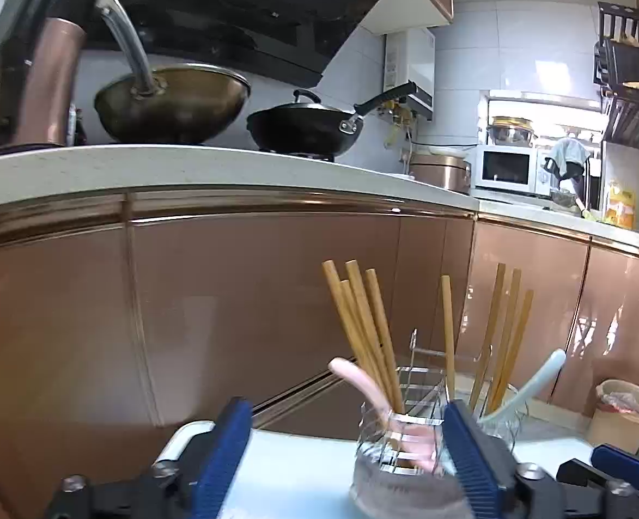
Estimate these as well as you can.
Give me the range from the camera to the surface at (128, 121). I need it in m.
0.490m.
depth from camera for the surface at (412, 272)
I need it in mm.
808mm.
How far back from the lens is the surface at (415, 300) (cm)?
85.3cm.
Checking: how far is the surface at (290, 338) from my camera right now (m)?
0.520m.
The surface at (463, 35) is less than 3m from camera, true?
Yes.
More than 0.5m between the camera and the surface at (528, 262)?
Yes.
